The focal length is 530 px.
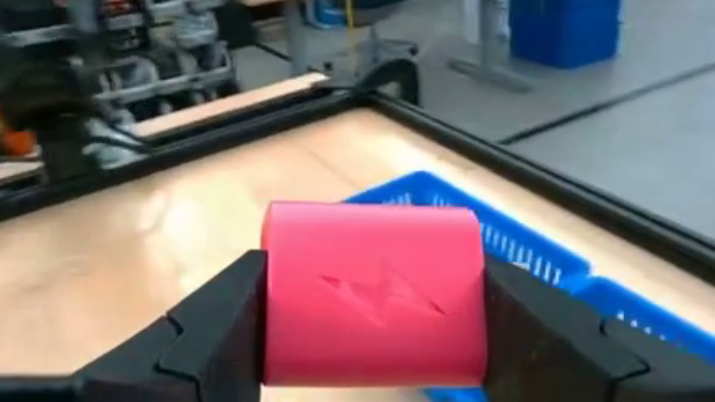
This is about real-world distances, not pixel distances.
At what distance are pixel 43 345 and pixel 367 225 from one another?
36.5 cm

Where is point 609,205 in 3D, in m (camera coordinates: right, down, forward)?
(0.191, 0.003, 0.417)

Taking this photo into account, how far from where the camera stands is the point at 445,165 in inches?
20.96

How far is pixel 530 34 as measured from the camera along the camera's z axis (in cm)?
319.3

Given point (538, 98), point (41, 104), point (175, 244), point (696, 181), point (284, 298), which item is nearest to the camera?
point (284, 298)

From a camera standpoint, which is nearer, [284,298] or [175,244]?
[284,298]

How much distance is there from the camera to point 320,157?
1.885ft

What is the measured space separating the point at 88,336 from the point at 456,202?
0.919 feet

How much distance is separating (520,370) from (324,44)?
3.493 meters

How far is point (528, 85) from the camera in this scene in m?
2.914

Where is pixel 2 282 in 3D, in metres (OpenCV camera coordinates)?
(-0.306, 0.071, 0.430)

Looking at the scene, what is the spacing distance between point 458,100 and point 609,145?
843 millimetres

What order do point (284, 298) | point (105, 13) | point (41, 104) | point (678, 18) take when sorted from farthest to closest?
point (678, 18)
point (41, 104)
point (105, 13)
point (284, 298)

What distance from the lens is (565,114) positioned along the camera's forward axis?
260.7 centimetres

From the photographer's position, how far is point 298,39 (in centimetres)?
253.9

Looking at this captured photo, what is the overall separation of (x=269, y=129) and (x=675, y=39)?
11.493 ft

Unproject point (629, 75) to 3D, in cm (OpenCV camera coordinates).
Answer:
(146.0, -68.0, 294.1)

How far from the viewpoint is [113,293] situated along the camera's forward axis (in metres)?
0.405

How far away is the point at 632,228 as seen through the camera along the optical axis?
0.403 meters

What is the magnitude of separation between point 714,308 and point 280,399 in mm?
272

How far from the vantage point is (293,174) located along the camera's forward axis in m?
0.544

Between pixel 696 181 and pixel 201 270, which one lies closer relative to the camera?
pixel 201 270
